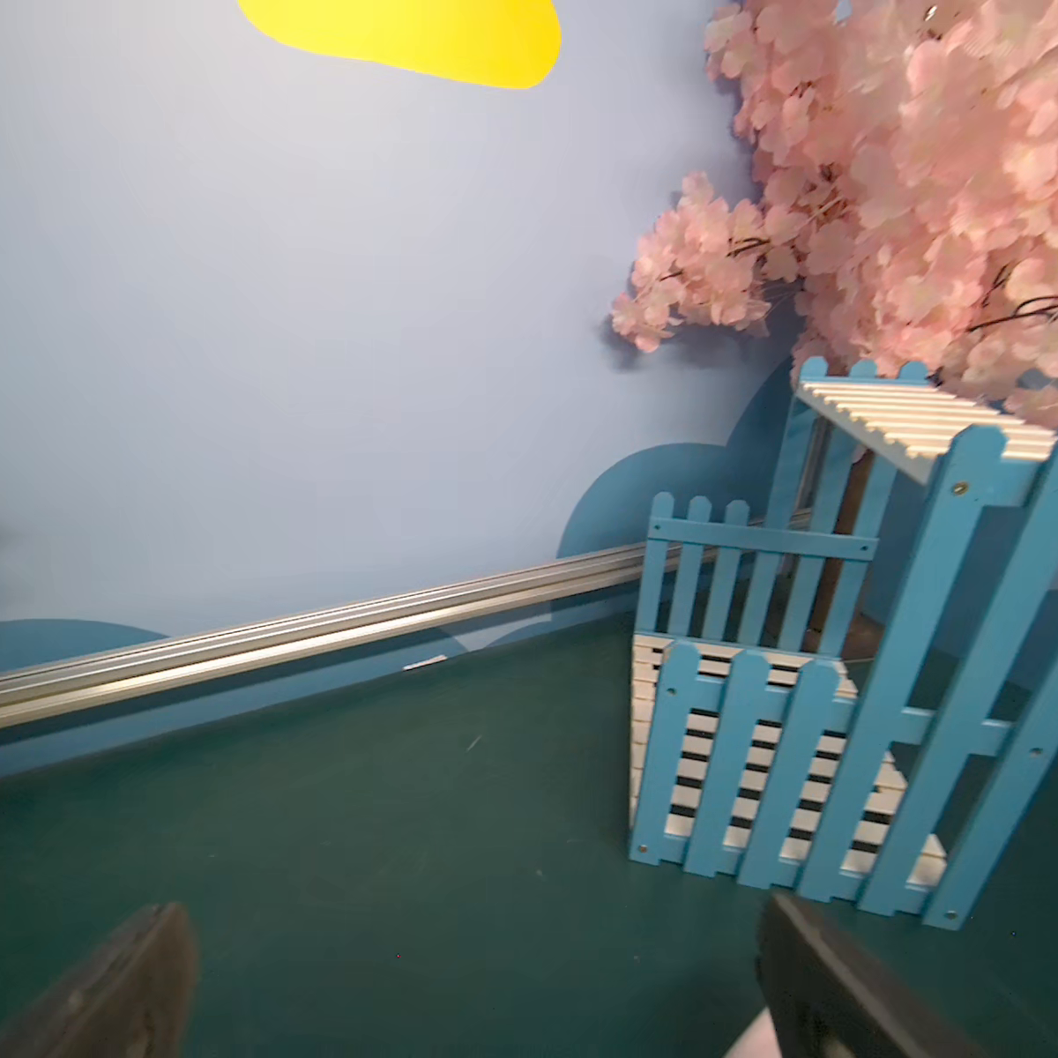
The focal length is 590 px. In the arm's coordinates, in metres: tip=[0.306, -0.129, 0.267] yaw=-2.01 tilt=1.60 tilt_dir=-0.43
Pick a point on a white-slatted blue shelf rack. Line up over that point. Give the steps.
White-slatted blue shelf rack: pixel (771, 791)
Spot straight below the gripper: below the image
Gap right in the image ~ 0.178 m
Gap up in the image ~ 0.201 m
Image right, in the arm's axes = (cos(yaw), sin(yaw)) = (cos(-2.01), sin(-2.01)) = (-0.425, -0.905)
Image up, in the arm's axes = (-sin(yaw), cos(yaw)) = (0.905, -0.425)
Move = gap right * image right + gap up * image up = 0.178 * (-0.425, -0.905) + 0.201 * (0.905, -0.425) = (0.106, -0.247) m
Target = tip + move = (0.306, -0.129) + (0.106, -0.247) = (0.412, -0.376) m
Length of the move = sqrt(0.106**2 + (-0.247)**2) = 0.269 m
Lined up to begin with (within 0.02 m)? 0.269 >= 0.02, so no
